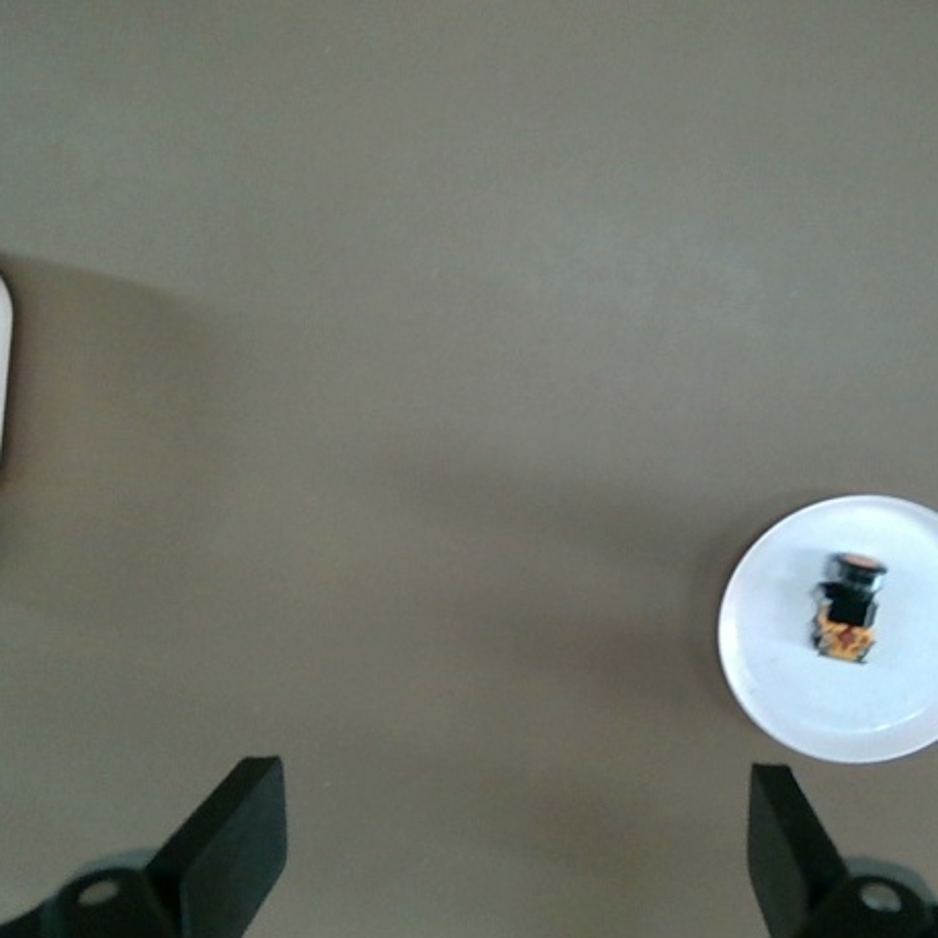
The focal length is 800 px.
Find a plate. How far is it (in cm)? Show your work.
Pixel: (879, 707)
Endpoints: (861, 496), (861, 760)
Size in pixels = 760 - 496 = 264 px
Physical size ~ 18.8 cm
Distance = focal length * physical size / size in pixels = 800 * 18.8 / 264 = 57.0 cm
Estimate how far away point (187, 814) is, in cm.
62.3
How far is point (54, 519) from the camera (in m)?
0.597
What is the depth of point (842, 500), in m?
0.522
